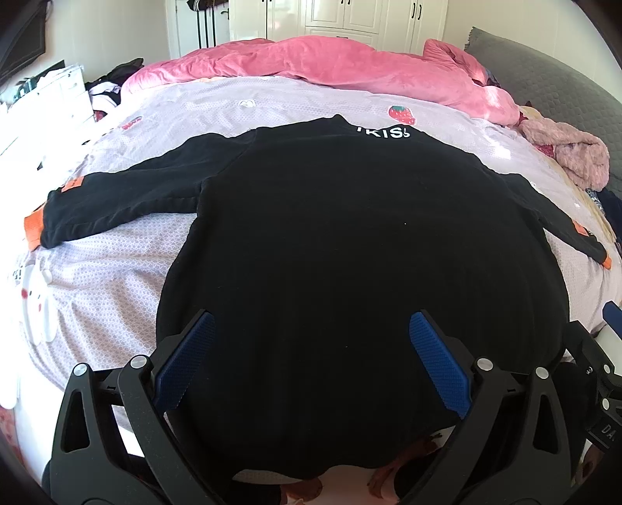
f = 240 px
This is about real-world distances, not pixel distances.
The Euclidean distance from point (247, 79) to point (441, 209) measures 554 millimeters.
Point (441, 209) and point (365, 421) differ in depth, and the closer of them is point (365, 421).
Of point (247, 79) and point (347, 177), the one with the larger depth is point (247, 79).
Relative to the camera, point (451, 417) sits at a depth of 106 millimeters.
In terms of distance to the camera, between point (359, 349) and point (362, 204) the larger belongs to point (362, 204).
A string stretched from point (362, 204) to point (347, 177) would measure 42 millimeters.
